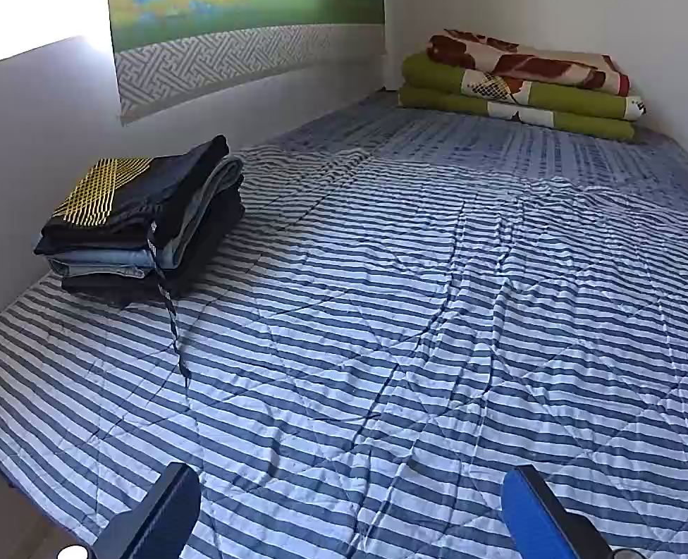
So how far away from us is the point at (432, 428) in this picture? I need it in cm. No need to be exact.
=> 35 centimetres
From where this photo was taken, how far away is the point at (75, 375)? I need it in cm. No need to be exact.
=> 45 centimetres
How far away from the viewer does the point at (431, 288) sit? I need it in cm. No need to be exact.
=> 52 centimetres
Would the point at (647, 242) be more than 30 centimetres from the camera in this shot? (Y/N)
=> Y
